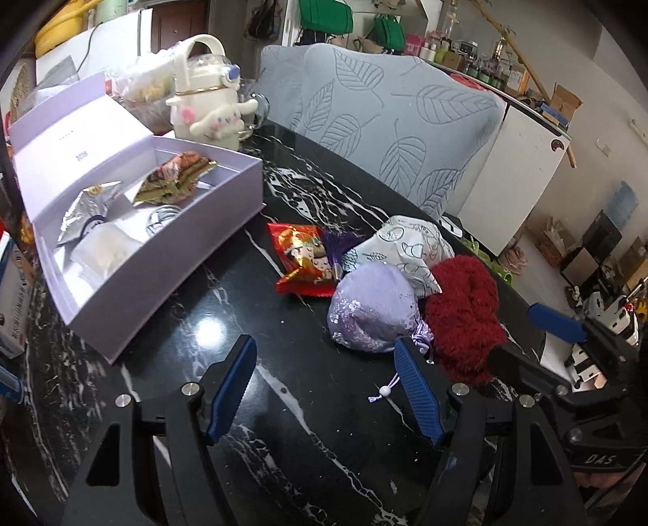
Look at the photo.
Calculate the distance from the lilac drawstring pouch near column 370, row 310 to the white printed cloth bag near column 413, row 247. (in millimetres)
62 mm
Compute the norm of the vector from the cream plush-covered bottle near column 206, row 105 to the red snack packet near column 301, row 259. (in millimetres)
233 mm
What distance is the black marble table near column 308, row 389 from the camera at in millimetres?
152 mm
Checking: how far is the white printed cloth bag near column 413, row 247 from my camera right now in millimetres?
177 mm
